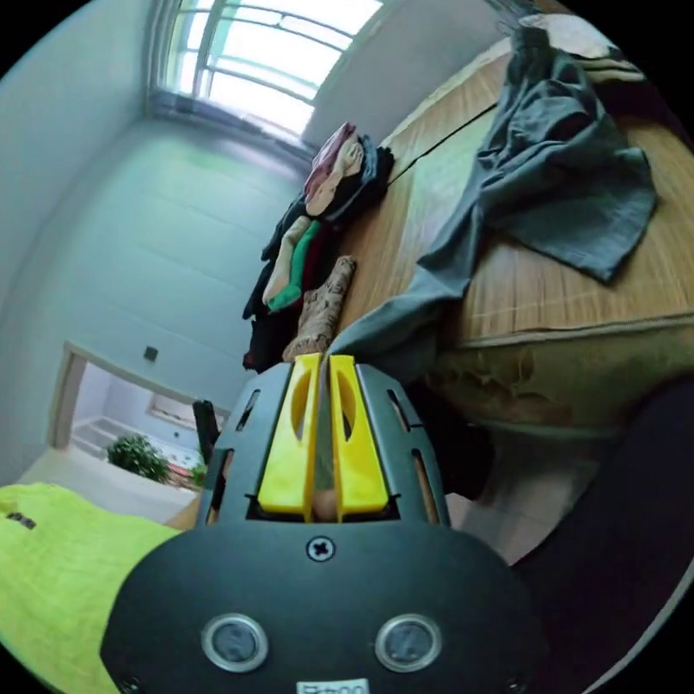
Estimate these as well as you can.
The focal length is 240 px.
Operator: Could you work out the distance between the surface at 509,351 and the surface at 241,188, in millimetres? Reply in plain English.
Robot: The surface at 509,351 and the surface at 241,188 are 2936 mm apart.
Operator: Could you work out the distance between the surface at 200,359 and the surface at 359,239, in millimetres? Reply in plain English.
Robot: The surface at 200,359 and the surface at 359,239 are 1775 mm apart.
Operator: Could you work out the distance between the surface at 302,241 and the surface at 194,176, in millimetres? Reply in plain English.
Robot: The surface at 302,241 and the surface at 194,176 are 2161 mm apart.
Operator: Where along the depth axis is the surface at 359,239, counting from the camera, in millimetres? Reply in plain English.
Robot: The surface at 359,239 has a depth from the camera of 955 mm.
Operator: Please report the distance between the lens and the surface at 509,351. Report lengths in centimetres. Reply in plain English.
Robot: The estimated depth of the surface at 509,351 from the camera is 27.7 cm.
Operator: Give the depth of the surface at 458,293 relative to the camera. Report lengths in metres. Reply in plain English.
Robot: The surface at 458,293 lies at roughly 0.372 m from the camera.
